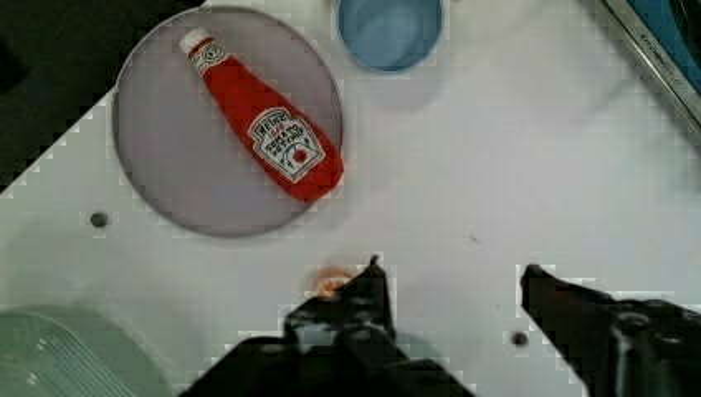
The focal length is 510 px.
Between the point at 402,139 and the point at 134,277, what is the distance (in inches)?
12.97

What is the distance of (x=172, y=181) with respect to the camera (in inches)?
21.80

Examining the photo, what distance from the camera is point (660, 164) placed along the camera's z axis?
56.7 cm

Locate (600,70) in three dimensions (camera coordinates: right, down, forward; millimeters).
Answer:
(269, -137, 569)

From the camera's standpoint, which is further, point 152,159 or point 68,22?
point 68,22

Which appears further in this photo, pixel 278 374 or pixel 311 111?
pixel 311 111

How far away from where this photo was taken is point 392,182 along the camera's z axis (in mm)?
563

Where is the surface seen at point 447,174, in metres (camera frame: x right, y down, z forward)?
(0.098, -0.021, 0.565)

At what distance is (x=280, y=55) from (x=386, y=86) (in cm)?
12.0

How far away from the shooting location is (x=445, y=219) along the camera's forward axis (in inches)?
22.28

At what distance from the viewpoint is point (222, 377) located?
0.093 meters

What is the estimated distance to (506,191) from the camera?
56.9cm

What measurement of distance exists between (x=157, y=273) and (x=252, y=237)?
10.9 centimetres

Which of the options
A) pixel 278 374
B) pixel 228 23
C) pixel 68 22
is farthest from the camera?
pixel 68 22

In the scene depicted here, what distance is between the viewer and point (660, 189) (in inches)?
22.27

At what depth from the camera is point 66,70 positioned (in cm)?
125.0

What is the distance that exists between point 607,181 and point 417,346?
278mm

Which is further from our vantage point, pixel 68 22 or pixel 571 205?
pixel 68 22

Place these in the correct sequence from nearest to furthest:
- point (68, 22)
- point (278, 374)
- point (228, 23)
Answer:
point (278, 374), point (228, 23), point (68, 22)

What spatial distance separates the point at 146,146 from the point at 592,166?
488 millimetres

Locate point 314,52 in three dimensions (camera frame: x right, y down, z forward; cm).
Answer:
(-4.8, -15.3, 55.1)

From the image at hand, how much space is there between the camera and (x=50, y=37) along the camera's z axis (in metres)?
1.246

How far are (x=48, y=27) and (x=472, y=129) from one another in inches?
45.71
